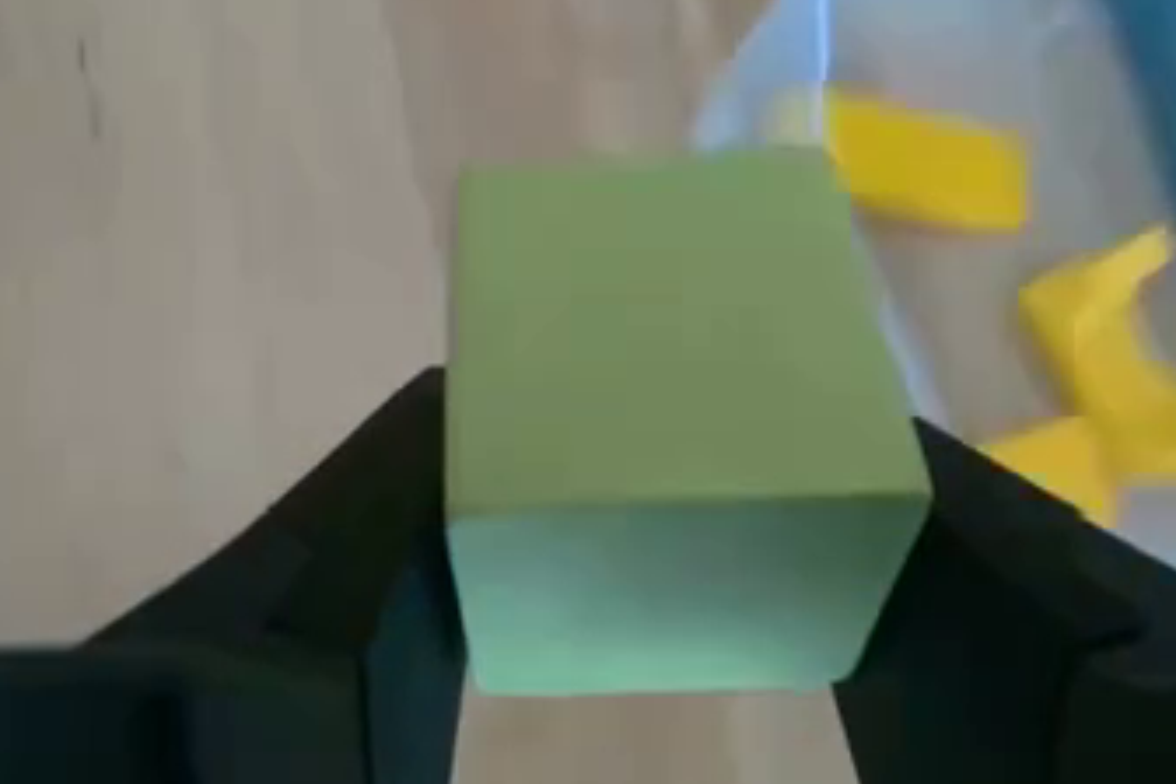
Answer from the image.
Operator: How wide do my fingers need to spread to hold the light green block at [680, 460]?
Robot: approximately 3.1 centimeters
